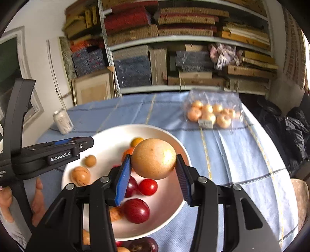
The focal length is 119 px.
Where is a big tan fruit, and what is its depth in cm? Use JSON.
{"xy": [153, 158], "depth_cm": 10.5}
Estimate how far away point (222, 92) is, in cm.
30.9
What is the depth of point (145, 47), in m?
1.00
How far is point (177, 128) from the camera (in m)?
0.32
